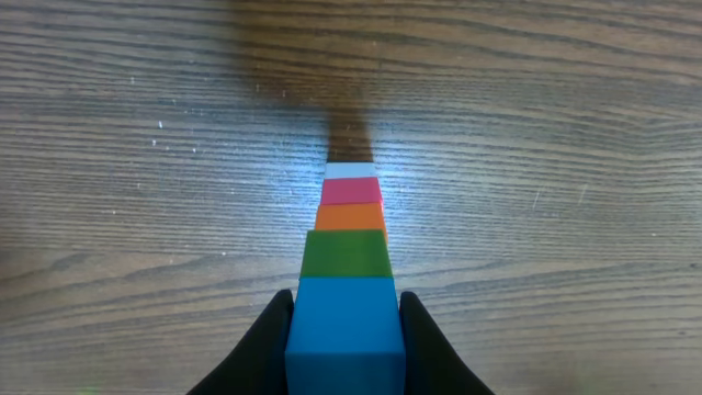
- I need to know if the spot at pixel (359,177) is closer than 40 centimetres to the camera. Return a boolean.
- True
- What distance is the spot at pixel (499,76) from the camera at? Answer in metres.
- 0.176 metres
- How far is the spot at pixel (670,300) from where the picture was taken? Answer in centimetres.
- 24.2 centimetres
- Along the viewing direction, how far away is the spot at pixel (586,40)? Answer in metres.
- 0.169 metres
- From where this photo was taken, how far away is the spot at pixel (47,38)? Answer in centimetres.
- 16.5 centimetres
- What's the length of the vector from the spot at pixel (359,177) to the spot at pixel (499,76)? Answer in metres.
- 0.086 metres
